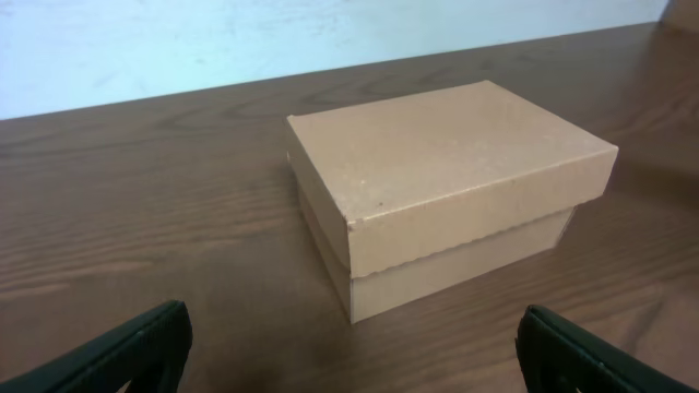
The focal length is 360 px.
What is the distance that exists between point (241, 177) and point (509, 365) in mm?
304

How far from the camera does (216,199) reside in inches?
14.24

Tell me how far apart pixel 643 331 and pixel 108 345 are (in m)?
0.319

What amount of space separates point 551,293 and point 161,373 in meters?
0.278

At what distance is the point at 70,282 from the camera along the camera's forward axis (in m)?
0.285

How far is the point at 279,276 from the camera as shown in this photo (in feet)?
0.943

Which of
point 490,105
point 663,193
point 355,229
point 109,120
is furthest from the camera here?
point 109,120

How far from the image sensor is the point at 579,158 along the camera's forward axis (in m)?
0.231

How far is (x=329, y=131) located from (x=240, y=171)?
0.169 meters

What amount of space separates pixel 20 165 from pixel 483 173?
506mm

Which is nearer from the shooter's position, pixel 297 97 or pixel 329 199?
pixel 329 199

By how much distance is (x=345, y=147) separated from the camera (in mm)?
247

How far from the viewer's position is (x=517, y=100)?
298mm

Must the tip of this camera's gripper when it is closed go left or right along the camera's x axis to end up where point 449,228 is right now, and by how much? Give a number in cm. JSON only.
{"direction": "right", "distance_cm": 6.1}

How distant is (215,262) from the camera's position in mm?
299

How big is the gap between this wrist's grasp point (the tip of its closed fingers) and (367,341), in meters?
0.165

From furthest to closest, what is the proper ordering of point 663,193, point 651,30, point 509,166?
1. point 651,30
2. point 663,193
3. point 509,166

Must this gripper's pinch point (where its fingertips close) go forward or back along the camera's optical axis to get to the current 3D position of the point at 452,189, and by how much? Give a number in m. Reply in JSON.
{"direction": "forward", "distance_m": 0.113}

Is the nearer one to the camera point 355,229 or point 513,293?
point 355,229

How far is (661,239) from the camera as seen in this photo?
0.314 meters

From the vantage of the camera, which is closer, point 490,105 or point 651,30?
point 490,105

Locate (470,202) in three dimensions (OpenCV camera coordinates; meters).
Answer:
(0.071, 0.003, 0.214)

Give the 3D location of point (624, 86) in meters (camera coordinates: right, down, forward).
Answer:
(0.433, -0.175, 0.558)

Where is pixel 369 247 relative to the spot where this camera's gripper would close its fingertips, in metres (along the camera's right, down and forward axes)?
(0.011, -0.005, 0.106)

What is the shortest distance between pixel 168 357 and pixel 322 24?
58.8cm

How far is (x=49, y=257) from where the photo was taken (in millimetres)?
305

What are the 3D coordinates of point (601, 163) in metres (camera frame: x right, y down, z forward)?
(0.170, -0.023, 0.239)
